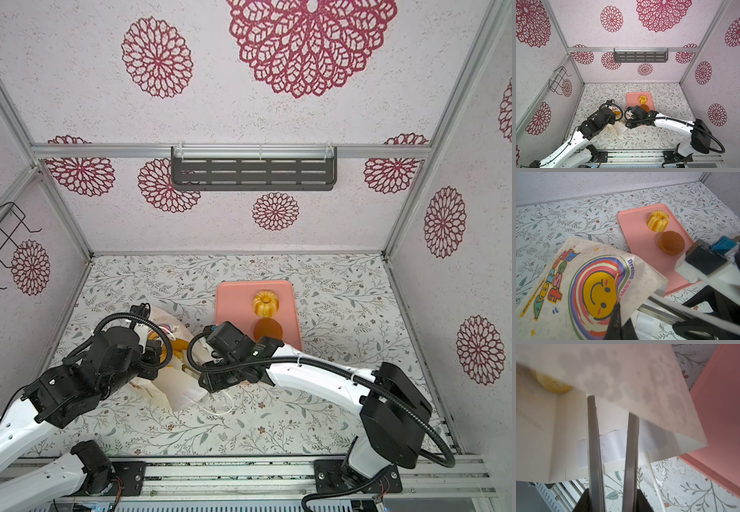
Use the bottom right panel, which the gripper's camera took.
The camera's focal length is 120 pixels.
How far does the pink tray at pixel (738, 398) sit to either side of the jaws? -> 15.2 cm right
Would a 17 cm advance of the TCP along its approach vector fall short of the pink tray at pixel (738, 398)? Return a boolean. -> false
